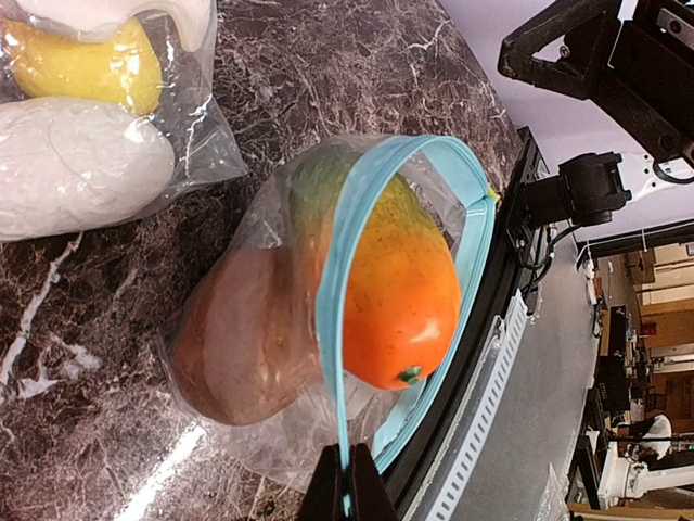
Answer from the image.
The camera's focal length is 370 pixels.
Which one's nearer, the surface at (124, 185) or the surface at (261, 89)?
the surface at (124, 185)
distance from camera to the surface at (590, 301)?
703 millimetres
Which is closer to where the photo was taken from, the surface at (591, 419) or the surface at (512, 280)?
the surface at (512, 280)
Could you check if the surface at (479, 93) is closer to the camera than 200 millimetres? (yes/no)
no
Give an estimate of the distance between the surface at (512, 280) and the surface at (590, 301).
459 millimetres
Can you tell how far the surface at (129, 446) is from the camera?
144 millimetres
